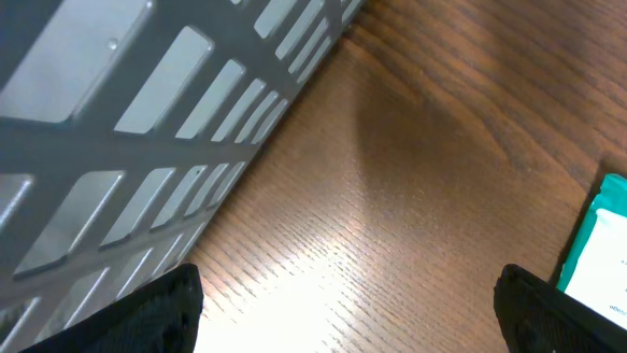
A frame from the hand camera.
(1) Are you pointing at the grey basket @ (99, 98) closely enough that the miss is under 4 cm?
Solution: no
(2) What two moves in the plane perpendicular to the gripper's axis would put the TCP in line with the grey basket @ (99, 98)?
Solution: Left 55 mm; up 50 mm.
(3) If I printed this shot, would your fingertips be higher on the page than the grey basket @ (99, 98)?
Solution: No.
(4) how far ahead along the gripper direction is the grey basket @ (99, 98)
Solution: About 6 mm.
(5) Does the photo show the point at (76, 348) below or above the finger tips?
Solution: Below.
